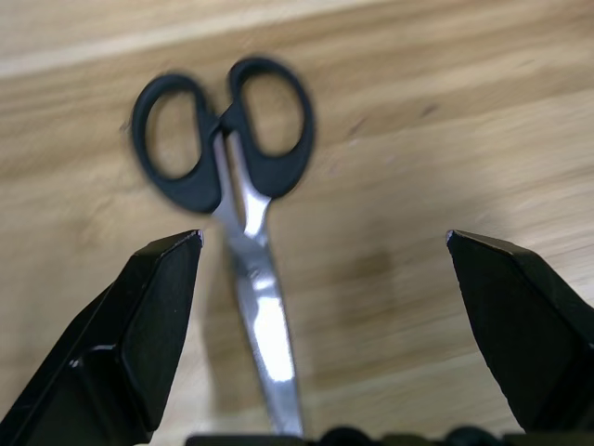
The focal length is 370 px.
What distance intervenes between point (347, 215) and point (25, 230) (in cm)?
11.3

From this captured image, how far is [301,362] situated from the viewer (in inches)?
4.81

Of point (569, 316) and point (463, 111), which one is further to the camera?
point (463, 111)

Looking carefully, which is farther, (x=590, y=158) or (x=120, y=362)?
(x=590, y=158)

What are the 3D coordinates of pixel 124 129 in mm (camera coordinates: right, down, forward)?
(-64, -35, 135)

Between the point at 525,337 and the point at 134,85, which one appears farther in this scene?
the point at 134,85

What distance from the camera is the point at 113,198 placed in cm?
13.0

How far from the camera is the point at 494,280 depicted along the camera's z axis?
8.3cm

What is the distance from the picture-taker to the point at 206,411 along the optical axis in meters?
0.118

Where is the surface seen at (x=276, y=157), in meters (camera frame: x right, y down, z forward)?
(-0.007, -0.024, 0.132)

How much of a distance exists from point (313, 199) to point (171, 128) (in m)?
0.059

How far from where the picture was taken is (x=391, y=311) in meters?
0.124

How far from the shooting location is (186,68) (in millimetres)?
140

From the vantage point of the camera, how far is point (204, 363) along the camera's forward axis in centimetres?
12.1

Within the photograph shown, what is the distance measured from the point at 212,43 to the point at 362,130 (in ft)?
0.225

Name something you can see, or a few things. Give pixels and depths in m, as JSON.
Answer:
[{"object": "black scissors", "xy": [238, 200], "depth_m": 0.132}]

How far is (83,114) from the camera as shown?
13.5 cm
